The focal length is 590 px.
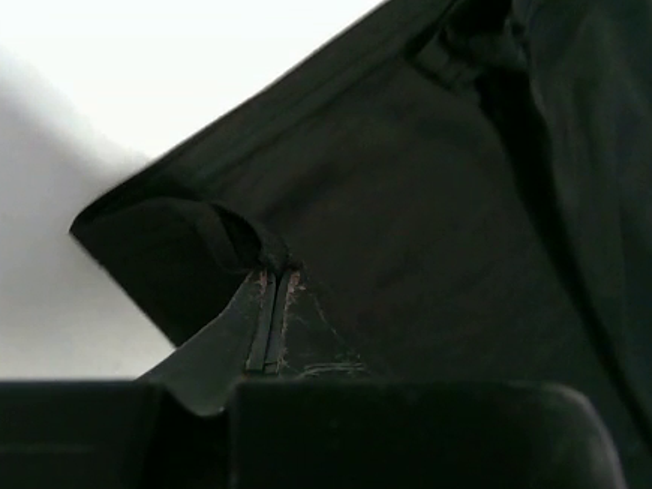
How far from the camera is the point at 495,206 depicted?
0.25 m

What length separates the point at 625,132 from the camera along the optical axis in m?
0.27

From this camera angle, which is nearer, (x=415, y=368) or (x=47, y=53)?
(x=47, y=53)

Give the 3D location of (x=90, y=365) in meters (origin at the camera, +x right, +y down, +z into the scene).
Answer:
(-0.086, 0.044, 0.213)

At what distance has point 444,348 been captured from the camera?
0.874ft

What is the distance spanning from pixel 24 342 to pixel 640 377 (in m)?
0.30

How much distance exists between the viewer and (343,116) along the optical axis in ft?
0.71

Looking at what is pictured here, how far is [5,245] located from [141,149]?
0.180 ft

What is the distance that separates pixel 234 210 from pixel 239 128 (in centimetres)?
2.9

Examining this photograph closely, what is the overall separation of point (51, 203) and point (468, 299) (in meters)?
0.17

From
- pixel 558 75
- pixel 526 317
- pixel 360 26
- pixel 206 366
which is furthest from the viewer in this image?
pixel 526 317

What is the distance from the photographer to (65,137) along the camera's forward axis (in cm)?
18.6

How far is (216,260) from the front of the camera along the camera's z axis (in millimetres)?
210

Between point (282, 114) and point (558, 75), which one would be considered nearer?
point (282, 114)

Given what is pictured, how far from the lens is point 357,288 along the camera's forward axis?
24.1 cm

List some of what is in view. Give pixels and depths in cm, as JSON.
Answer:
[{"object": "black t-shirt", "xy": [508, 272], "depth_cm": 26.7}]

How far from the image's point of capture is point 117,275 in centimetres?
20.3

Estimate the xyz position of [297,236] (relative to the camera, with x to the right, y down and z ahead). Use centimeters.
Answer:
(-1.1, -0.3, 22.4)
